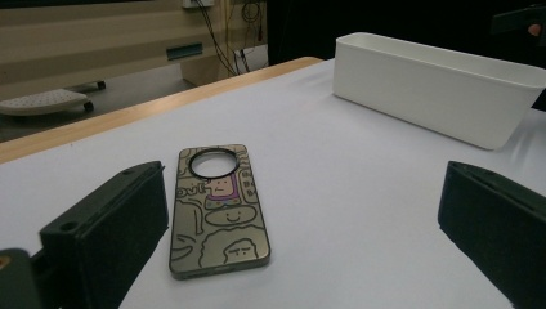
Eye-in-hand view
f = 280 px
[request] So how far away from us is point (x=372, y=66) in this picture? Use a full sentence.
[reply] Point (x=372, y=66) has a depth from the camera of 42.2 centimetres.
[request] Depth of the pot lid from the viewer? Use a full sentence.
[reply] I don't see any pot lid in this image.
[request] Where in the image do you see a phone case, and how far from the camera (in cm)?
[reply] (x=219, y=209), 25.6 centimetres
